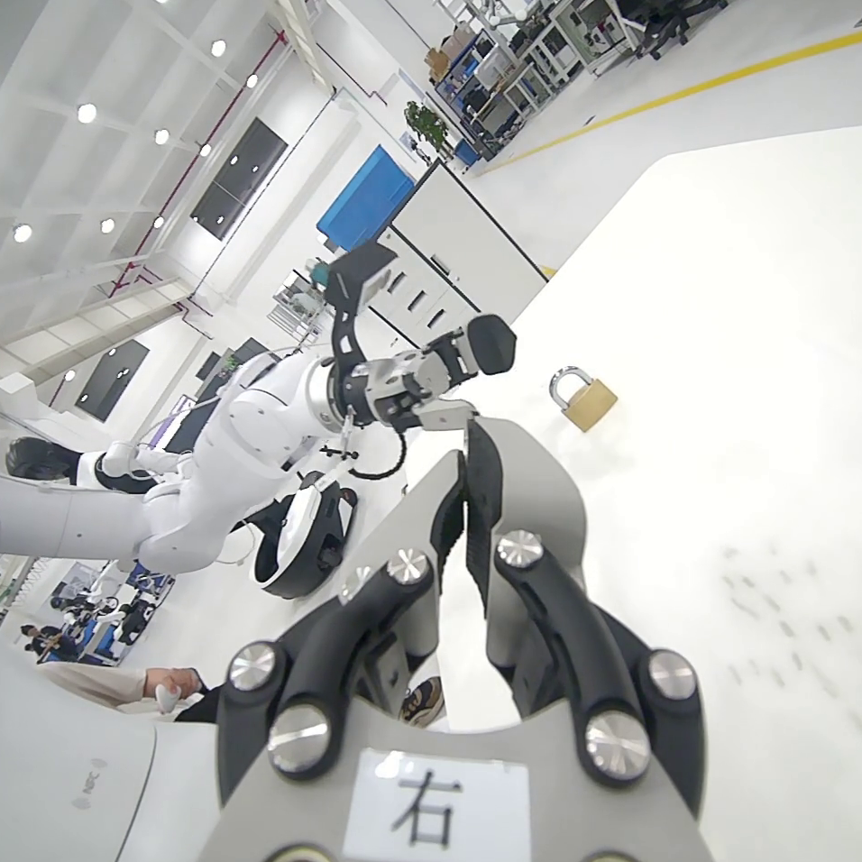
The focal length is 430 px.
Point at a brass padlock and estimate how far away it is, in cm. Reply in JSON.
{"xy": [595, 398], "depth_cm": 39.0}
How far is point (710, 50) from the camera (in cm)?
257.4
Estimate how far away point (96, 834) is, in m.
0.281
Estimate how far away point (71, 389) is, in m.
5.045
